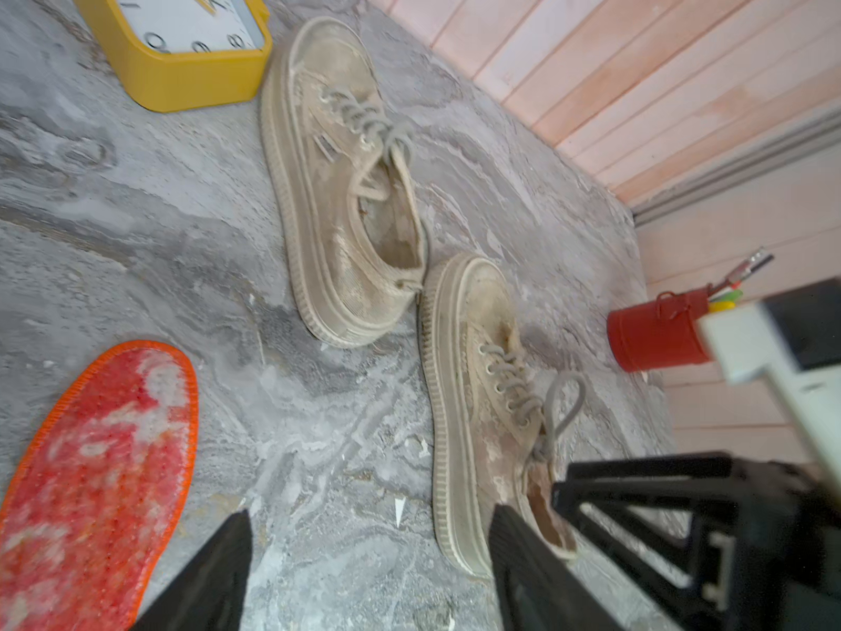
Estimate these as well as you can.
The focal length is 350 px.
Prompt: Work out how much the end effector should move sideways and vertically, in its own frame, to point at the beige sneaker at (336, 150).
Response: 0.022 m left, then 0.078 m up

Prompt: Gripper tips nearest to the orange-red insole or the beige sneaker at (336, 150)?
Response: the orange-red insole

